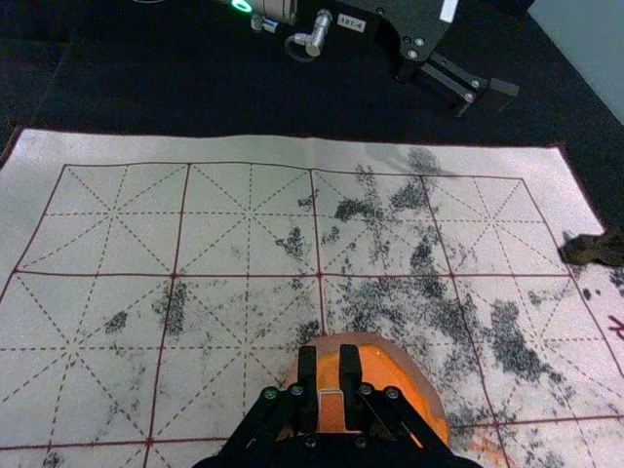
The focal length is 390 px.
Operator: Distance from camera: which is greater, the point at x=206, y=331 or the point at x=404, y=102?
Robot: the point at x=404, y=102
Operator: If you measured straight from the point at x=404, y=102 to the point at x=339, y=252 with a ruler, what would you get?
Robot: 0.197 meters
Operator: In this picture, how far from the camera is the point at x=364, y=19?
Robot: 0.235 meters
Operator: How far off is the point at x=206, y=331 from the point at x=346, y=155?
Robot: 0.190 meters
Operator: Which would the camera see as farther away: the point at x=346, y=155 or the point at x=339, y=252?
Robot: the point at x=346, y=155
